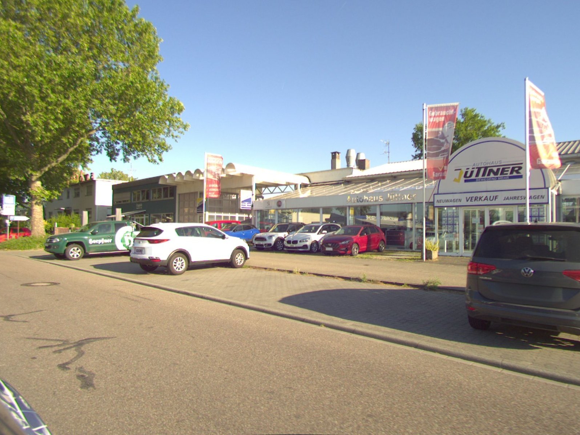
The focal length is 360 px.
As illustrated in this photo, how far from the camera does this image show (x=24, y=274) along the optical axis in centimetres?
1258

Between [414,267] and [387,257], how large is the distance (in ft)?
13.7

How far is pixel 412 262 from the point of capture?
600 inches

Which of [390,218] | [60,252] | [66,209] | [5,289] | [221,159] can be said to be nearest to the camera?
[5,289]

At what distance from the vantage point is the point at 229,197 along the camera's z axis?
135 ft

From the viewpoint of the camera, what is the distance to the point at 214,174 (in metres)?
25.1

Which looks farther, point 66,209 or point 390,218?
point 66,209

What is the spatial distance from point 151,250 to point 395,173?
68.1ft

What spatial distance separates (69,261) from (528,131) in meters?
19.4

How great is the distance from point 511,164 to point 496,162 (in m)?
0.55

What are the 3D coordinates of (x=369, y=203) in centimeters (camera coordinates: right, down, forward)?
(469, -78, 2121)

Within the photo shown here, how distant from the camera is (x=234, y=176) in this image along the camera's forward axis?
2876cm

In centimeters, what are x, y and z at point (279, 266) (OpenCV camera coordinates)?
(-40, 190, 1432)

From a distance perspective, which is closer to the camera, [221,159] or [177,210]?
[221,159]

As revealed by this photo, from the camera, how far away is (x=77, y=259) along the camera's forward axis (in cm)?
1686

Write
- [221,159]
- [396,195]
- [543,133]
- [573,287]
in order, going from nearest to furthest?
[573,287] → [543,133] → [396,195] → [221,159]

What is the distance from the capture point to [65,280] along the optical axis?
11.4 m

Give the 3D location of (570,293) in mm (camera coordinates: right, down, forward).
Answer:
(3318, 872, 4213)

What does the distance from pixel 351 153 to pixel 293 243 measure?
63.1 feet

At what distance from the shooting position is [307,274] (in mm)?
12109

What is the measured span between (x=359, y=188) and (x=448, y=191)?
10792 millimetres

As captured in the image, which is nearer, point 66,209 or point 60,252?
point 60,252

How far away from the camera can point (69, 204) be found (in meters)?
58.2
